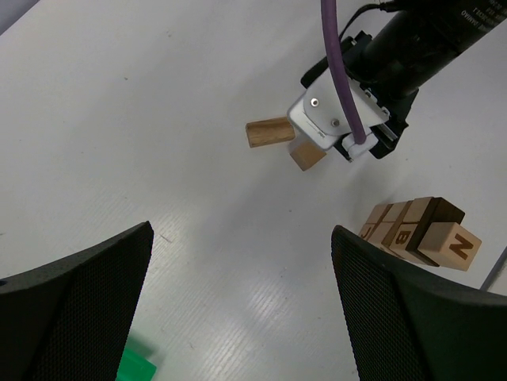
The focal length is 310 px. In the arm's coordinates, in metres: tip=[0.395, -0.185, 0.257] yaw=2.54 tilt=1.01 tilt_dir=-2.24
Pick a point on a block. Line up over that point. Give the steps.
Block: at (447, 242)
Spot straight below the gripper: (226, 230)
Error right in the picture ≈ 0.179 m
Error up in the picture ≈ -0.008 m
Picture right, in the arm's axes = (cos(yaw), sin(yaw)) = (cos(2.54), sin(2.54)) = (-0.824, 0.566)
Picture up, in the arm's axes = (-sin(yaw), cos(yaw)) = (-0.566, -0.824)
Move = error right × picture right + error up × picture up = 0.179 × (-0.824, 0.566) + (-0.008) × (-0.566, -0.824) = (-0.143, 0.108) m
Goal = tip + move = (0.395, -0.185) + (-0.143, 0.108) = (0.252, -0.077) m
Length of the move = √((-0.143)² + 0.108²) = 0.179 m
Lined up before the move (within 0.02 m)? 0.179 ≥ 0.02, so no
